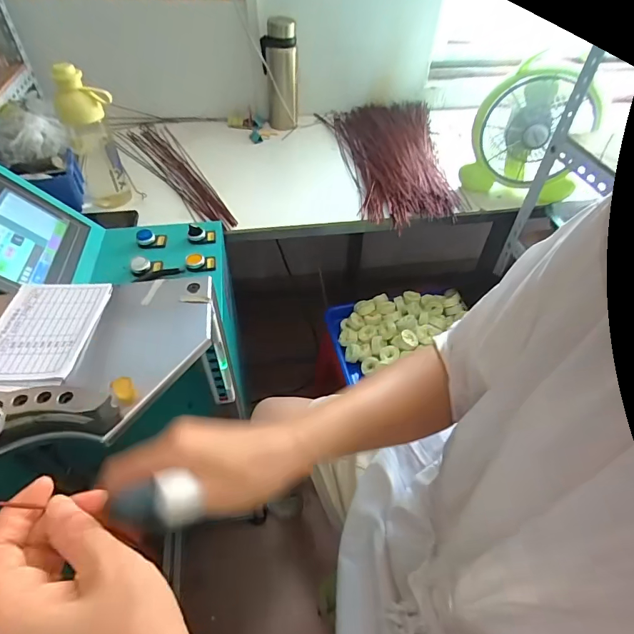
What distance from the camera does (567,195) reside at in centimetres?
83.0

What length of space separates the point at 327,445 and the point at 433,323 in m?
0.54

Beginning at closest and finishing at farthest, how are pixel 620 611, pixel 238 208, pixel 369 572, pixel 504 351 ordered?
pixel 620 611 < pixel 504 351 < pixel 369 572 < pixel 238 208

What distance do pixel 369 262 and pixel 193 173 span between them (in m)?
0.80

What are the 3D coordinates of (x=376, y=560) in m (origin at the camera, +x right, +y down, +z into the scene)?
(0.067, 0.273, 0.455)

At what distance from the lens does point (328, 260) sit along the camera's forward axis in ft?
4.86

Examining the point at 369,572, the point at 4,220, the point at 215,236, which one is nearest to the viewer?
the point at 369,572

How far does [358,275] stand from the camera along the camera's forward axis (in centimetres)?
157.3

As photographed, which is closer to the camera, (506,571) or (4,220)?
(506,571)

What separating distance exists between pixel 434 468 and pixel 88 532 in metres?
0.37

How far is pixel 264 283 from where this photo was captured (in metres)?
1.53

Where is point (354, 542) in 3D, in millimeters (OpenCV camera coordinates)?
(44, 265, 476)

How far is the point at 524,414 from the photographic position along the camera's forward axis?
0.818 feet

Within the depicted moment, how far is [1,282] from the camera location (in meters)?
0.49

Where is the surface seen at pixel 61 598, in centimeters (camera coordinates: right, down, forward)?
(-11.3, 12.5, 17.9)

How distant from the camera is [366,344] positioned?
0.81 meters

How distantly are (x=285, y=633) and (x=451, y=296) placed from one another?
135.7 cm

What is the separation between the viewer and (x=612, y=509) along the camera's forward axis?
19.0 cm

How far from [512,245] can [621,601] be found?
30.59 inches

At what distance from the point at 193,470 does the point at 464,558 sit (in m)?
0.20

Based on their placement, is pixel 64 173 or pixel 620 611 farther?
pixel 64 173

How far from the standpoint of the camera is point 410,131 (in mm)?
1132

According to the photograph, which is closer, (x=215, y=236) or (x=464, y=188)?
(x=215, y=236)
